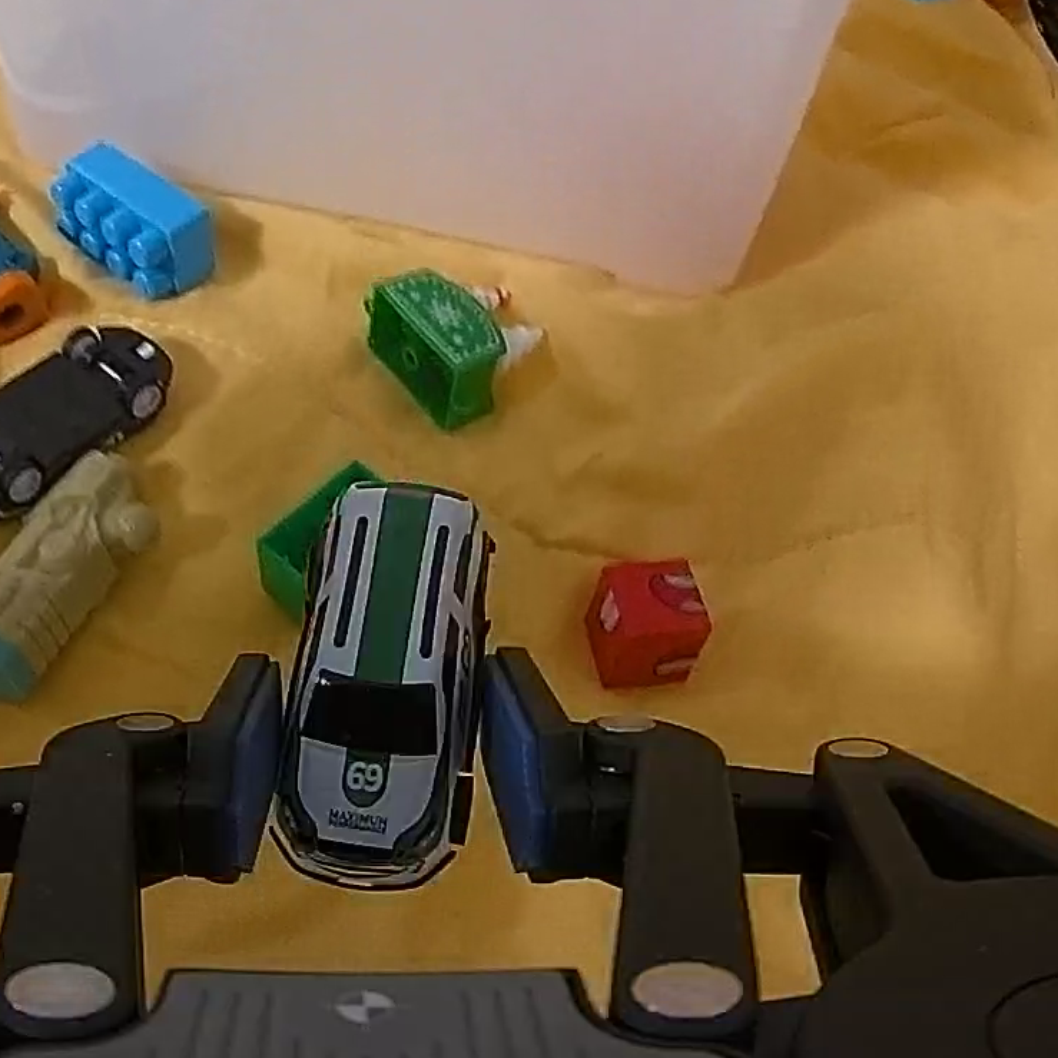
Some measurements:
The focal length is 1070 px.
1. Should someone behind the camera, looking the same way, grab the yellow cloth @ 823,498 with their right or left hand if they want to reach across their body?
Left
2. Poking the blue brick @ 126,219 so it drifts away from the red cube @ 649,623: left or right side, as the camera sees it?
Right
3. For the blue brick @ 126,219 to have a smaller x coordinate than the red cube @ 649,623, which way must the x-axis increase across the image: right or left?
Right
4. In a NumPy image array indexed as img[row, col] with row 0 at the top, is the row index of the red cube @ 649,623 larger than that of the blue brick @ 126,219?
Yes
